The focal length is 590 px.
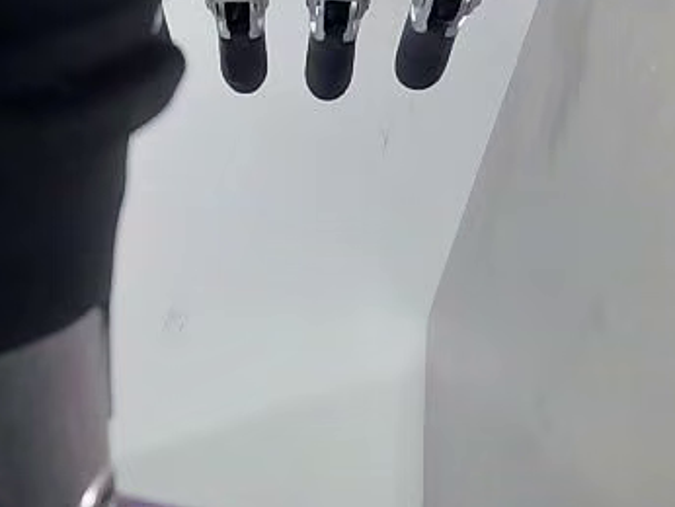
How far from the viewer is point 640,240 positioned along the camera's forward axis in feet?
0.94

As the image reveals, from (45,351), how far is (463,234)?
615 millimetres

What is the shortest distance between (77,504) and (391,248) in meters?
0.62

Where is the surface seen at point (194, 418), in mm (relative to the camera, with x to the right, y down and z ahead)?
(-171, 196, 703)

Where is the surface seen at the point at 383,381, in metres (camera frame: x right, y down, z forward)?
(0.052, 0.150, 0.733)

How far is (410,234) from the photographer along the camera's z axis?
2.224 feet

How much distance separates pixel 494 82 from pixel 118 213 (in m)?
0.58

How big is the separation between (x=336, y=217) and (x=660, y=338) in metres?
0.43

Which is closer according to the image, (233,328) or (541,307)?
(541,307)

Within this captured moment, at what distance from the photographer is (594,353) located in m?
0.32

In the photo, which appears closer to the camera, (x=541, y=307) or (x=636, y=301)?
(x=636, y=301)

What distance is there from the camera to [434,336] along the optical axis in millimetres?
699

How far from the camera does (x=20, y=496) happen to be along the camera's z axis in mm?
68

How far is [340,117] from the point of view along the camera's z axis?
24.32 inches

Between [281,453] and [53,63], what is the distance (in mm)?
701

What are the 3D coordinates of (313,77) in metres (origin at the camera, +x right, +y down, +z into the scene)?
(-0.008, -0.060, 0.197)

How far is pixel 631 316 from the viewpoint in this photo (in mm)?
289

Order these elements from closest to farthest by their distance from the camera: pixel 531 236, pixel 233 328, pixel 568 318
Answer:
pixel 568 318 → pixel 531 236 → pixel 233 328

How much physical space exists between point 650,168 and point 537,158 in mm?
163

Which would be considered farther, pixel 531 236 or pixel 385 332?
pixel 385 332

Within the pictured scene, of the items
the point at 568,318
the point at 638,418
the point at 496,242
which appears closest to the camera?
the point at 638,418

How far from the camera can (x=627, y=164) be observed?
0.31 metres

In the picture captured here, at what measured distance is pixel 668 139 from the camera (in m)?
0.27
